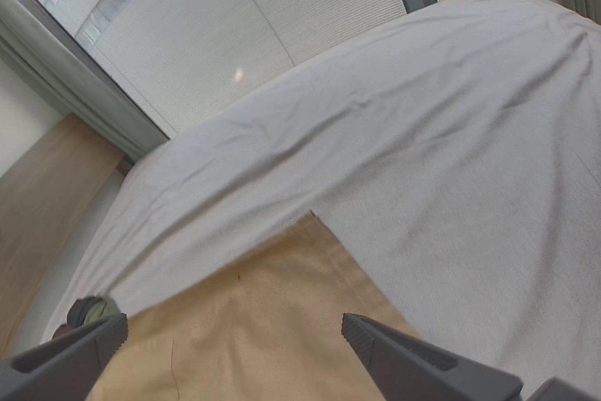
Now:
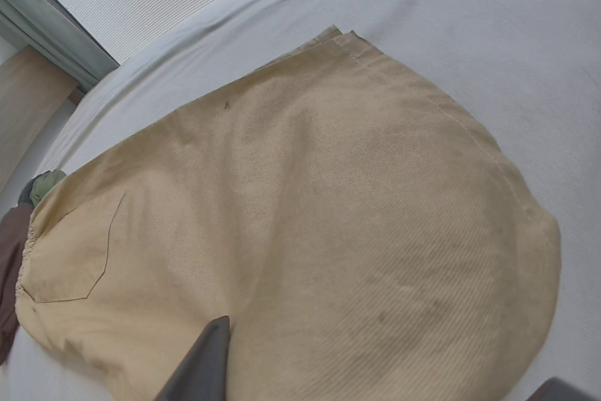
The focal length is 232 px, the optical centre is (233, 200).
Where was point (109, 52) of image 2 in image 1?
[156, 122]
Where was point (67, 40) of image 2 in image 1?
[112, 112]
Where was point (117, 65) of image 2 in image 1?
[164, 139]
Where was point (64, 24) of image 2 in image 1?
[108, 96]
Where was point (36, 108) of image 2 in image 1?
[81, 183]
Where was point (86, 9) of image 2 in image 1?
[131, 79]
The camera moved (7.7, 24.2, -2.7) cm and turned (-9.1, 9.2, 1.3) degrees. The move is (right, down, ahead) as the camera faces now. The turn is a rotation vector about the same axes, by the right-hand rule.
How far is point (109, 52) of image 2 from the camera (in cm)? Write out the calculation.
Same point in image 1: (156, 122)
Lens distortion: too large to triangulate
Depth by eye ≈ 106.6 cm
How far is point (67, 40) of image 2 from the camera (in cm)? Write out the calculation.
Same point in image 1: (112, 112)
Lens distortion: too large to triangulate
Depth by eye ≈ 88.1 cm
